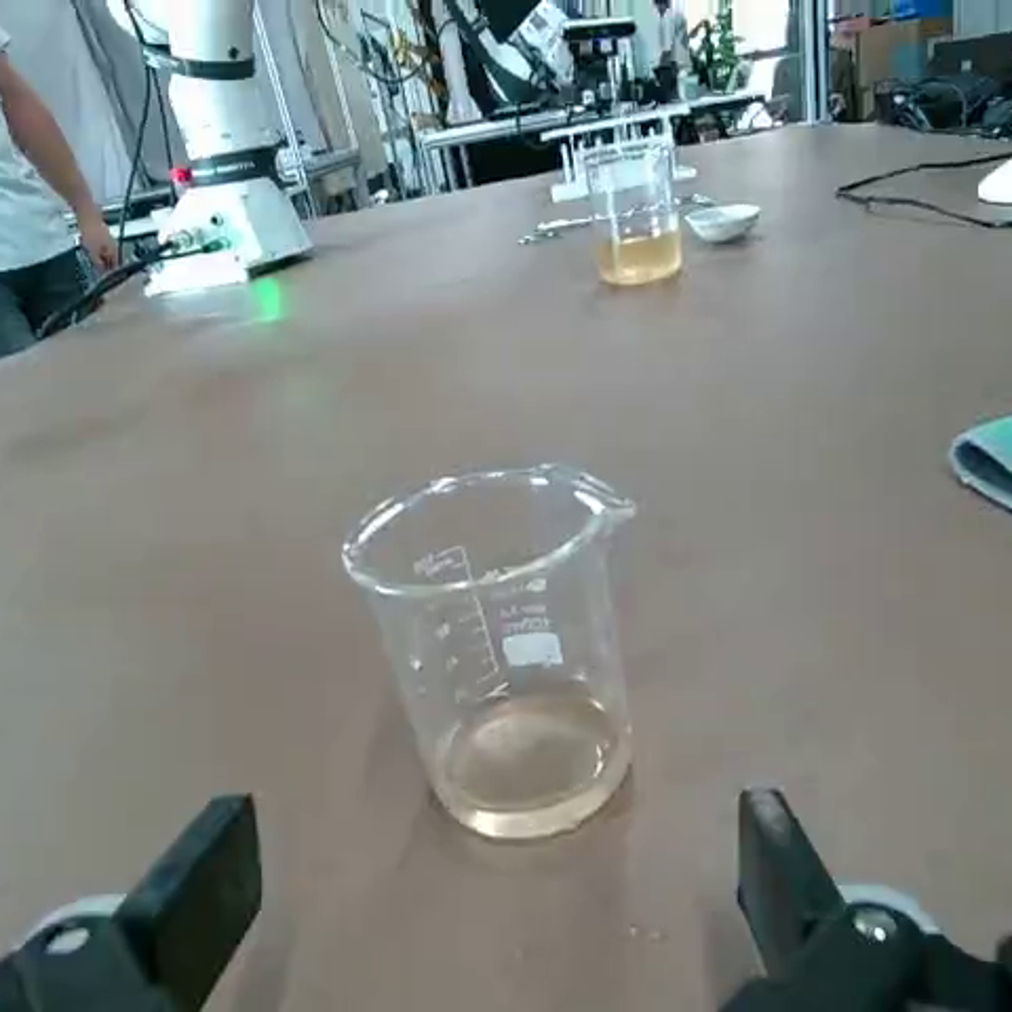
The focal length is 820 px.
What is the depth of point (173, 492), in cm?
43.0
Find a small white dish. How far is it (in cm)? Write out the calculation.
Position in the image: (724, 222)
Edge pixels: (692, 229), (758, 218)
Apparent size = sqrt((758 - 692)^2 + (229 - 218)^2) = 67 px
Real size ≈ 6.0 cm
Depth = focal length * real size / apparent size = 820 * 6.0 / 67 = 73.4 cm
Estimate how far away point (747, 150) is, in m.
1.424
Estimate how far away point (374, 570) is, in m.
0.193
